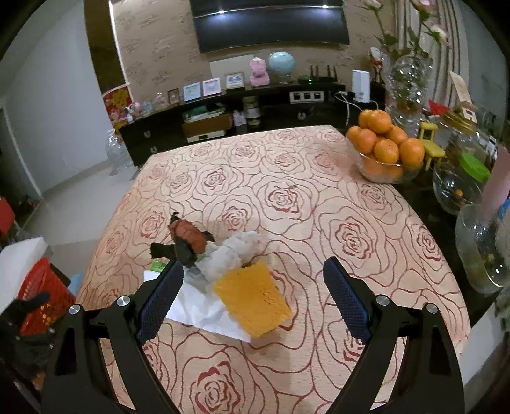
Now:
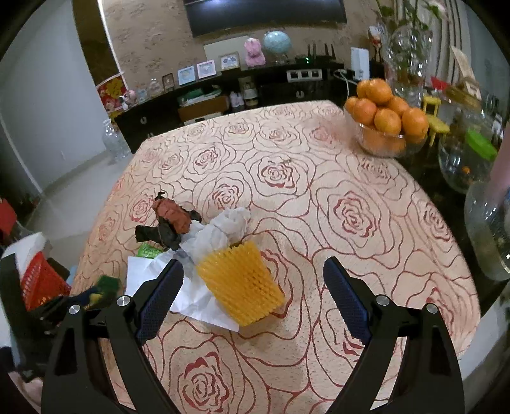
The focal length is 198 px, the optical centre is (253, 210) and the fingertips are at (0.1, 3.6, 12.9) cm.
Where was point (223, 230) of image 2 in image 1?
[236, 251]
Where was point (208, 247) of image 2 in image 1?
[222, 267]
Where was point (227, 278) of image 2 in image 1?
[238, 294]
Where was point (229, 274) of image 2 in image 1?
[240, 291]
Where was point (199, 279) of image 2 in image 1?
[212, 294]
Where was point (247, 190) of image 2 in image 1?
[255, 214]
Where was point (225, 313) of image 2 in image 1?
[237, 326]
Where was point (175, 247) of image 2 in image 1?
[189, 265]
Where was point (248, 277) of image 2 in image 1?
[258, 294]
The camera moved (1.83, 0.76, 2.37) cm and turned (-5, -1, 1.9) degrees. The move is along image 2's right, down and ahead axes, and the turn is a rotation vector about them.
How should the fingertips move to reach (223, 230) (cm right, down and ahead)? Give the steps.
In image 1: (236, 251)
Lens distortion: small
With the camera's turn undone = (236, 251) rotated by (5, 1, -1.9) degrees = (241, 234)
Parallax in x = 241 - 223 = 18 px
Pixels from centre = 241 - 253 = -12 px
Depth = (focal length · move right - pixels from centre · move ahead) / parallax = (198 · 1.83 - (-12) · 2.37) / 18 = (362.34 - (-28.44)) / 18 = 390.78 / 18 = 21.7 cm
Right of the camera ≈ -3.4 cm
Down from the camera ≈ 2.3 cm
From the fingertips = (right, down, depth) - fingertips = (-3.4, 2.3, 21.7) - (0.1, 3.6, 12.9) = (-3.5, -1.3, 8.8) cm
Is that point where the fingertips would close? no
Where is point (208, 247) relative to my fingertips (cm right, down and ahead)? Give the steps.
In image 1: (222, 267)
Lens distortion: small
With the camera's turn undone = (222, 267) rotated by (5, 1, -1.9) degrees = (228, 249)
Parallax in x = 228 - 208 = 20 px
Pixels from centre = 228 - 253 = -25 px
Depth = (focal length · move right - pixels from centre · move ahead) / parallax = (198 · 1.83 - (-25) · 2.37) / 20 = (362.34 - (-59.25)) / 20 = 421.59 / 20 = 21.1 cm
Right of the camera ≈ -5.0 cm
Down from the camera ≈ 4.2 cm
From the fingertips = (right, down, depth) - fingertips = (-5.0, 4.2, 21.1) - (0.1, 3.6, 12.9) = (-5.1, 0.6, 8.2) cm
Is that point where the fingertips would close? no
